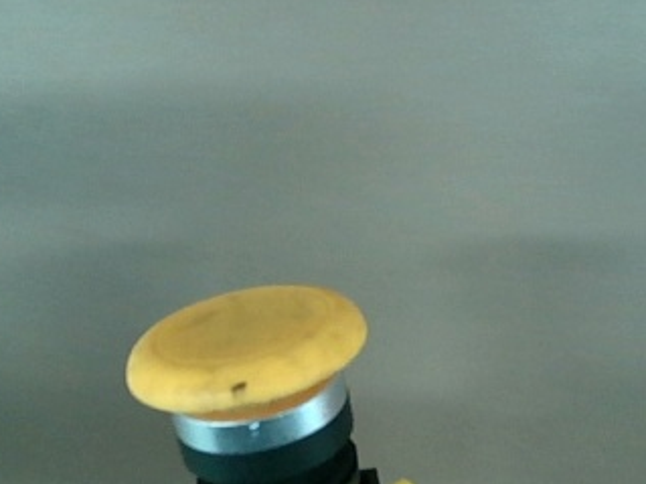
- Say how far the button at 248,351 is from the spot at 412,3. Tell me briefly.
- roughly 125 mm
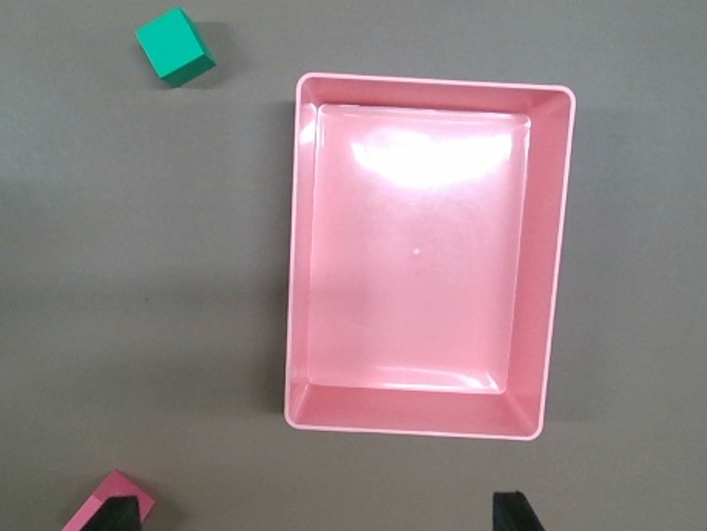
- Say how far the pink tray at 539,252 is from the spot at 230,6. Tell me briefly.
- roughly 390 mm
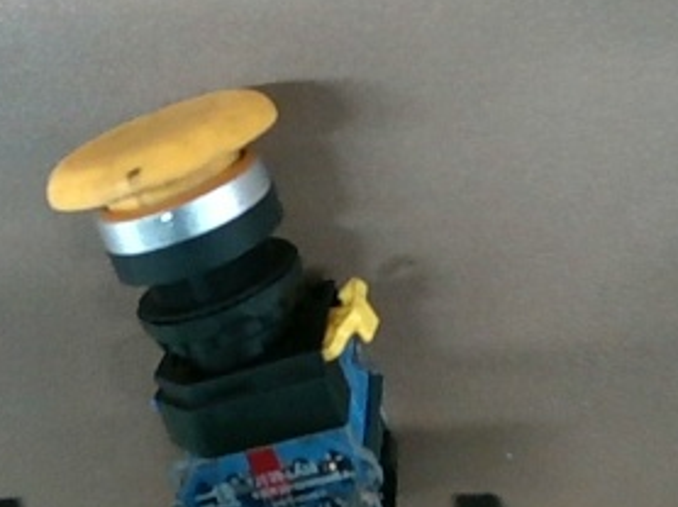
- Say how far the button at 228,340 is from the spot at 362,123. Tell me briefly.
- roughly 45 mm
